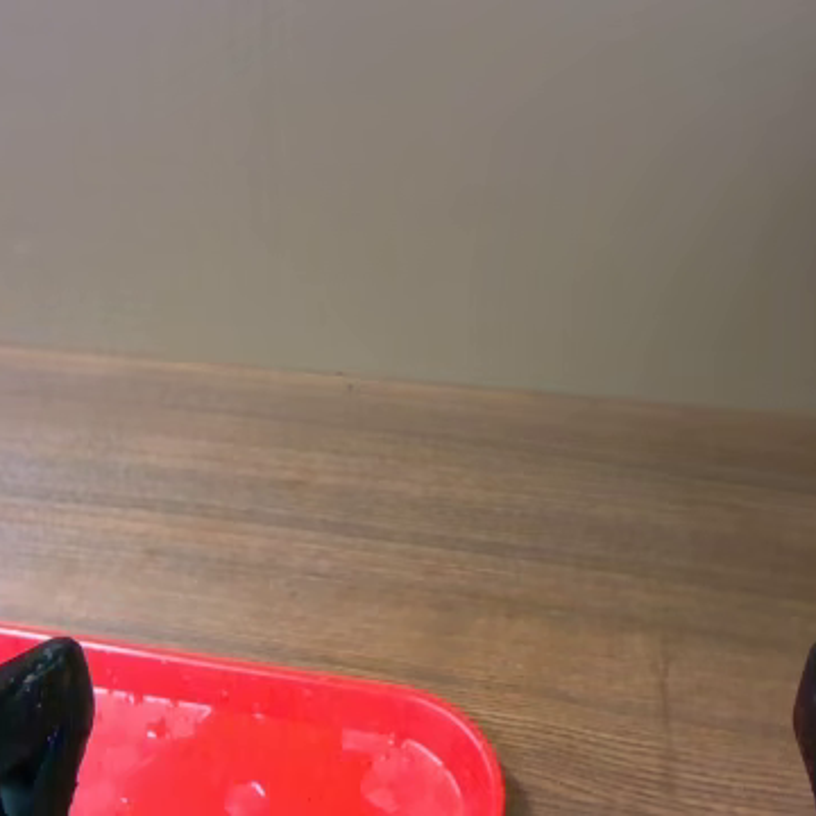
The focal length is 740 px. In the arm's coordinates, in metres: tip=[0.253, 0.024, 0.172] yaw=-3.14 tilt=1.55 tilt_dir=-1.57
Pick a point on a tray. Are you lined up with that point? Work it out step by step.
Tray: at (227, 737)
Where the gripper would land if lowered straight down: below the image
Gap right in the image ≈ -0.081 m
Gap up in the image ≈ 0.139 m
Image right, in the arm's axes = (cos(yaw), sin(yaw)) = (cos(-3.14), sin(-3.14)) = (-1.000, -0.002)
Image up, in the arm's axes = (-sin(yaw), cos(yaw)) = (0.002, -1.000)
Move = gap right × image right + gap up × image up = -0.081 × (-1.000, -0.002) + 0.139 × (0.002, -1.000) = (0.081, -0.139) m
New position = tip + move = (0.253, 0.024) + (0.081, -0.139) = (0.334, -0.115) m
Distance to move = √(0.081² + (-0.139)²) = 0.161 m
Lined up (within 0.02 m)? 0.161 ≥ 0.02, so no
